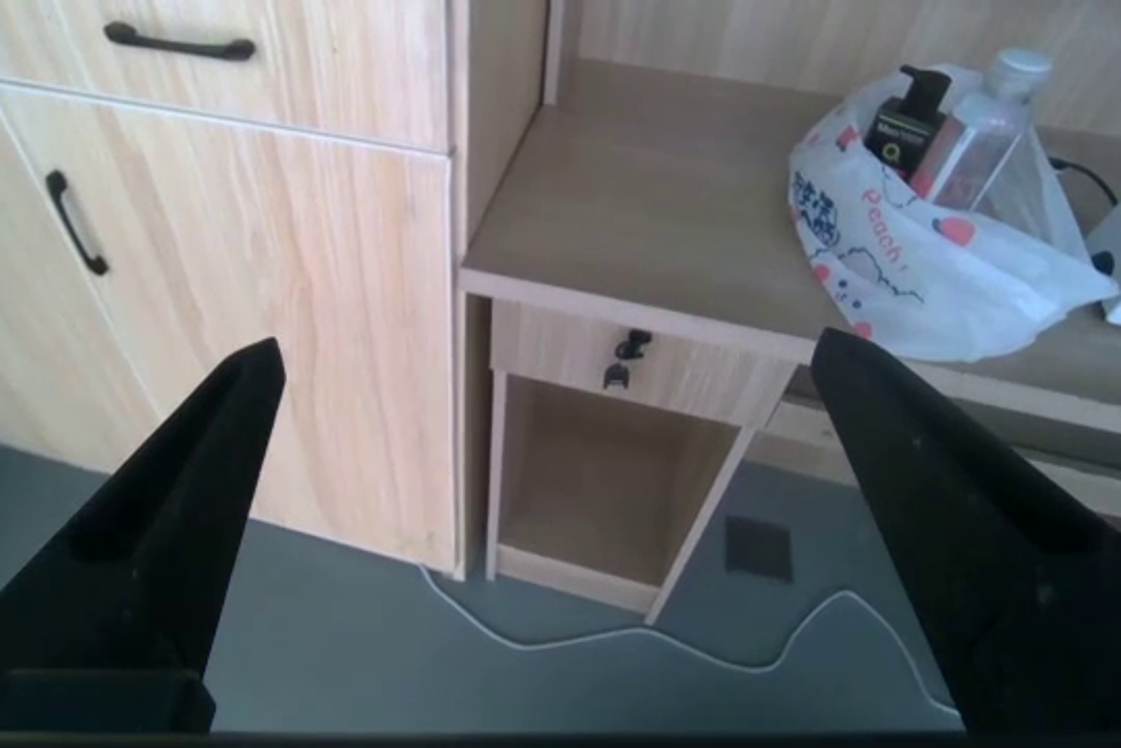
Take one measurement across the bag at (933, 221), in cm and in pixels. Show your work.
Real size ≈ 23.0 cm
Opposite edges: (821, 281), (1047, 162)
Apparent size = √((1047 - 821)² + (281 - 162)²) = 255 px
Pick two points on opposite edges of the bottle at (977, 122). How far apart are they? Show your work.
Real size ≈ 5.2 cm
Opposite edges: (954, 106), (1014, 147)
Apparent size = √((1014 - 954)² + (147 - 106)²) = 73 px
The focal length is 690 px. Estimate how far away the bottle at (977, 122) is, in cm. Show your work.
Depth = focal length × real size / apparent size = 690 × 5.2 / 73 = 49.2 cm
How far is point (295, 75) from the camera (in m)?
0.508
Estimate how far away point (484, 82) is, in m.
0.538
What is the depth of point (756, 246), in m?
0.628
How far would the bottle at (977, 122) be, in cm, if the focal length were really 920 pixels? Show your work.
Depth = focal length × real size / apparent size = 920 × 5.2 / 73 = 65.5 cm
